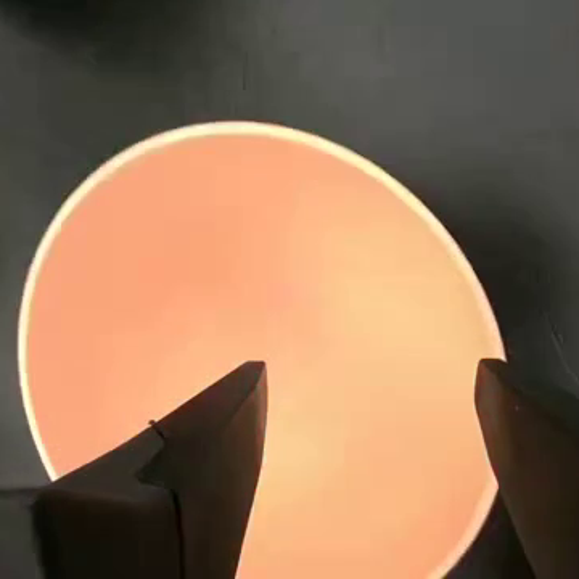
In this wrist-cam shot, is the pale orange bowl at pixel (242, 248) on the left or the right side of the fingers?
left
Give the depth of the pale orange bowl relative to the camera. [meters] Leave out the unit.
0.190
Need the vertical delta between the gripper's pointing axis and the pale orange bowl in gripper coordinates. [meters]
up by 0.004
